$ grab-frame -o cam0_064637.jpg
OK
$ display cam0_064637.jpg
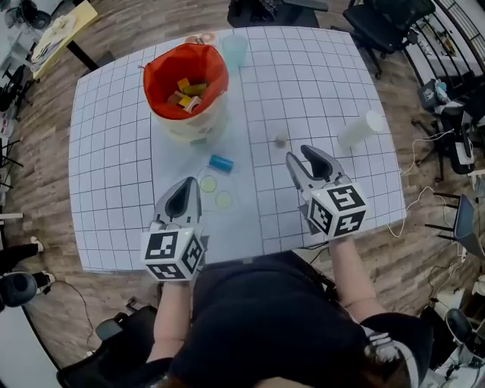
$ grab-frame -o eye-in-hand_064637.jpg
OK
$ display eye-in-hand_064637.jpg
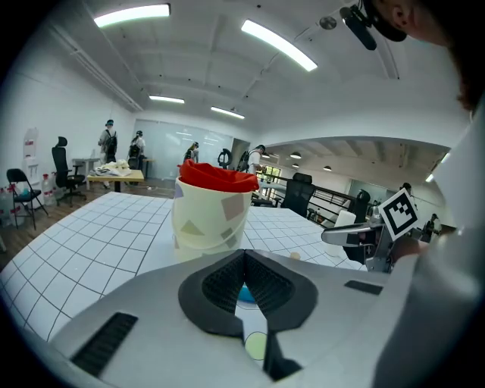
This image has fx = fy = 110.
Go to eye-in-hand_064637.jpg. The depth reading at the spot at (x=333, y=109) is 1.83 metres.
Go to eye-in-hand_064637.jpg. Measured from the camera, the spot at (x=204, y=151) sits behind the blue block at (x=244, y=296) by 4.26 metres.
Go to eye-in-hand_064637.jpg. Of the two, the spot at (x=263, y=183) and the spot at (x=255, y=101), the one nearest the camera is the spot at (x=263, y=183).
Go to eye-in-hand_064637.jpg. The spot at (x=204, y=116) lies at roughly 4.05 metres from the camera.
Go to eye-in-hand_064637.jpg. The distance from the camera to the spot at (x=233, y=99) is 3.58 metres.
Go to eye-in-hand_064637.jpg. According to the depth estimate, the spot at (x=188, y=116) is 3.84 metres from the camera.
